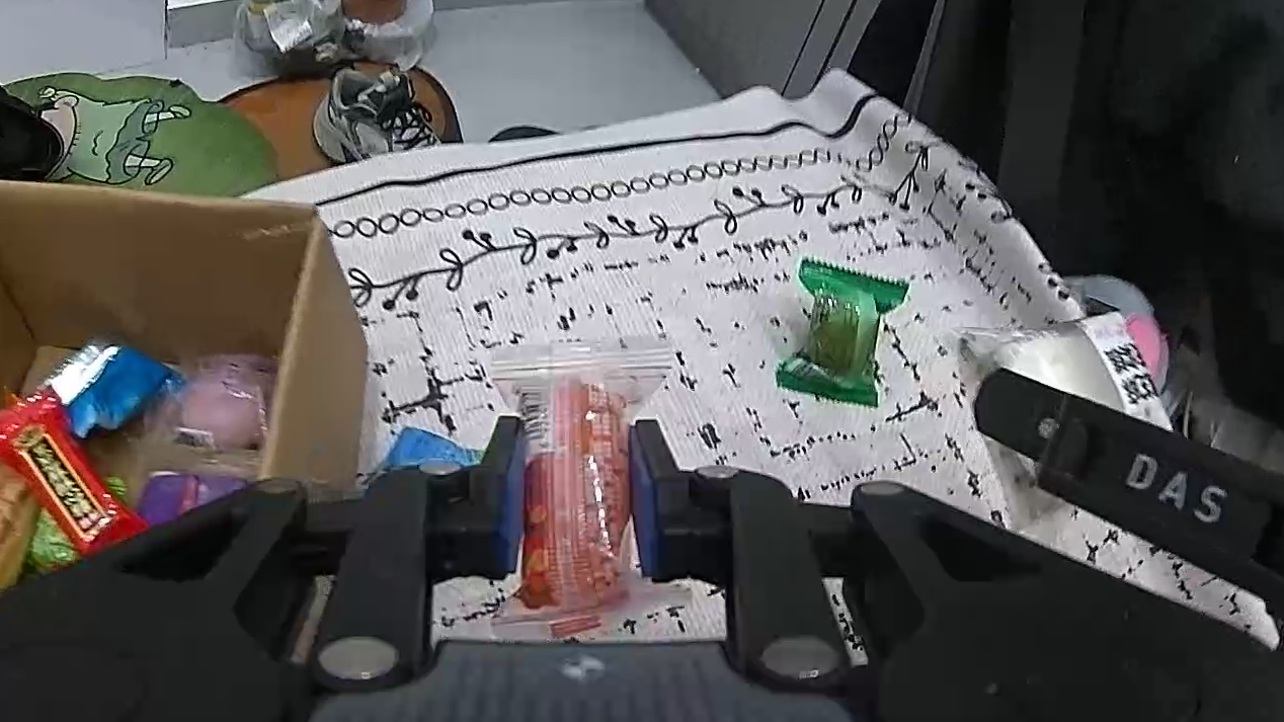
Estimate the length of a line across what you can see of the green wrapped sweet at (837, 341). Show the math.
Physical span ≈ 5.8 cm
Edges: (823, 398), (854, 272)
Apparent span = √((854 - 823)² + (398 - 272)²) = 130 px
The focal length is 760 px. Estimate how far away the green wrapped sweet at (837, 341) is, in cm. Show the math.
Distance from the camera = focal length × physical span / apparent span = 760 × 5.8 / 130 = 33.9 cm
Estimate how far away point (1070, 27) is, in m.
0.30
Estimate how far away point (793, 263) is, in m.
0.37
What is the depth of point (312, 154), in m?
1.00
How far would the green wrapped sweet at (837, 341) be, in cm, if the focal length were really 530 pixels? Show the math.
Distance from the camera = focal length × physical span / apparent span = 530 × 5.8 / 130 = 23.6 cm
